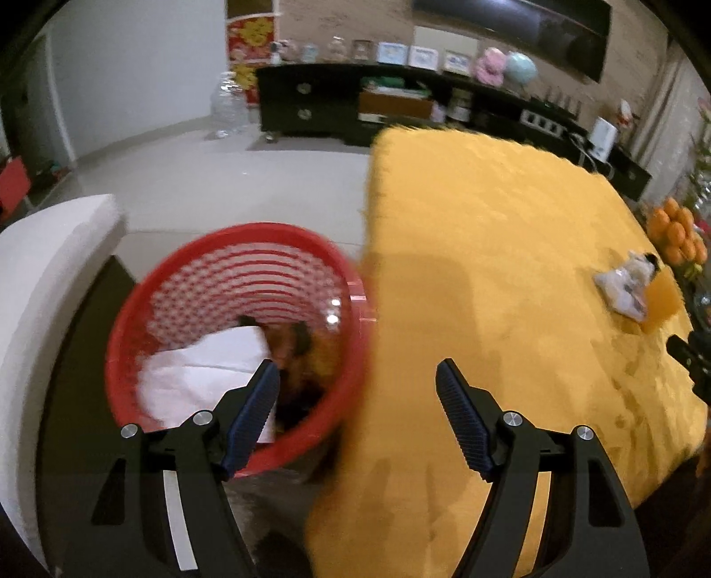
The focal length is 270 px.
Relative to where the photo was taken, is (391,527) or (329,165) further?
(329,165)

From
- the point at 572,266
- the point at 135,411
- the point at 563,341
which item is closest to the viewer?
the point at 135,411

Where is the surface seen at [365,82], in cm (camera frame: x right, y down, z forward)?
(4.8, -101.8, 102.6)

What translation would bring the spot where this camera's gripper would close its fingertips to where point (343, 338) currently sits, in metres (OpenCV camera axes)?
(-0.008, -0.005, 0.058)

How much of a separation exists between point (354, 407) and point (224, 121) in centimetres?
180.3

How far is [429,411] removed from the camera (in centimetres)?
15.3

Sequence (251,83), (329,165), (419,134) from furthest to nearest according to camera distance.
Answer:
(251,83) → (329,165) → (419,134)

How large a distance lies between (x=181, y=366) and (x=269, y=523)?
339mm

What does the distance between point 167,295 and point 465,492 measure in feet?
0.926

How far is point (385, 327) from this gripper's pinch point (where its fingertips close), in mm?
62

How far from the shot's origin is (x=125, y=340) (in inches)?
6.44

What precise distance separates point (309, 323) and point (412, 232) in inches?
5.29

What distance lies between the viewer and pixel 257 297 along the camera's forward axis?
27.9 centimetres

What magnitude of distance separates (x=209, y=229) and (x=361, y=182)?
0.607 metres

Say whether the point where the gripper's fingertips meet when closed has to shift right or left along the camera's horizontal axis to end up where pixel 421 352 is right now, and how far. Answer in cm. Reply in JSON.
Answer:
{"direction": "right", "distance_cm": 4.4}

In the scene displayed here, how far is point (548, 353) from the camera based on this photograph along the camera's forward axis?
17.8 centimetres

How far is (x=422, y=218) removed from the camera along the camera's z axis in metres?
0.265

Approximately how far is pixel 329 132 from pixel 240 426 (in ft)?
4.752

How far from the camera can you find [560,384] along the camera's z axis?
16.2cm

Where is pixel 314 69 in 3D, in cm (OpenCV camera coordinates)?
(-18.6, -102.5, 92.1)

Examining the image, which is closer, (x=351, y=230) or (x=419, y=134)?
(x=419, y=134)

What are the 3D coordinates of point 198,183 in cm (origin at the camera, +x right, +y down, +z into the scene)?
(-71.8, -51.3, 103.3)

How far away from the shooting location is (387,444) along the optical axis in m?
0.140

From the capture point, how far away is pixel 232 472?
0.198ft

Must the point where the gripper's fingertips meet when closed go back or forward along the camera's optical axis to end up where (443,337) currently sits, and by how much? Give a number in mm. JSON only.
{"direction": "forward", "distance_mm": 54}

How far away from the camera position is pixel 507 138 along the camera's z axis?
1.004 meters

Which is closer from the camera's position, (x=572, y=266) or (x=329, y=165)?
(x=572, y=266)
